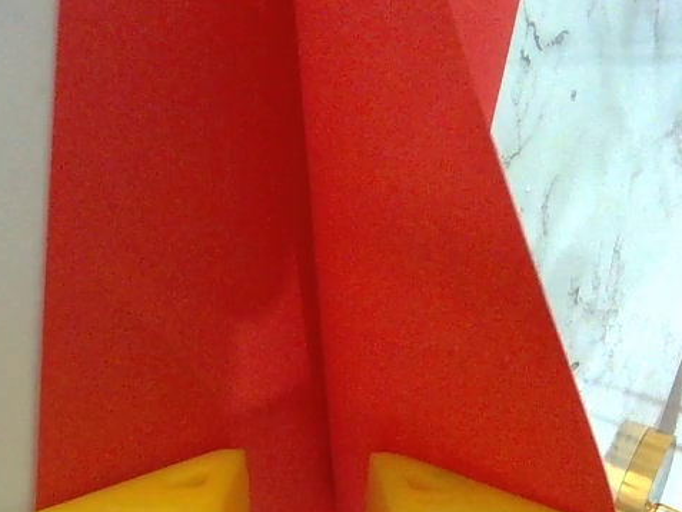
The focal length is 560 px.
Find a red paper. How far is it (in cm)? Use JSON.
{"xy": [185, 345], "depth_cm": 7.8}
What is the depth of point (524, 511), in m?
0.071
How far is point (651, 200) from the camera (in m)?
0.281
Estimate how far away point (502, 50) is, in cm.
12.2
